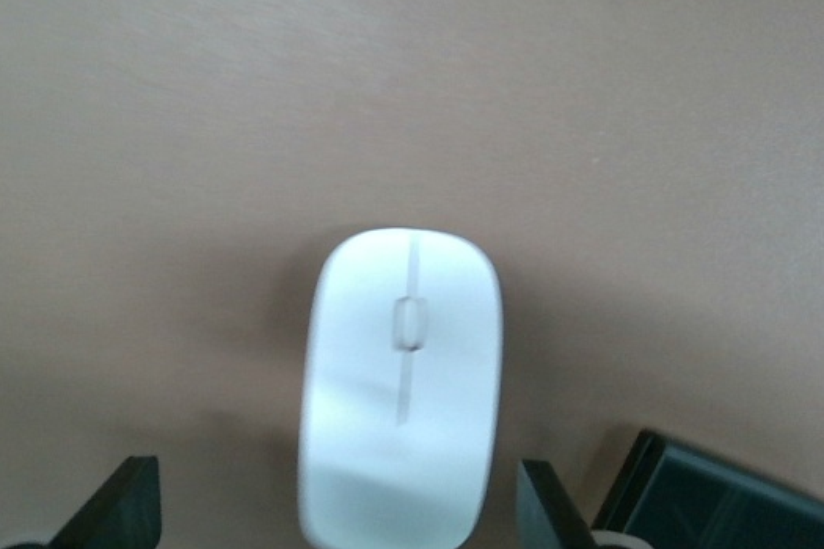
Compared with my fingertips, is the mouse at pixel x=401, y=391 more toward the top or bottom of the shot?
Top
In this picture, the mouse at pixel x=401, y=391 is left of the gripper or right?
Right
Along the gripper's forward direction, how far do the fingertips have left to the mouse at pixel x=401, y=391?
2.1 cm
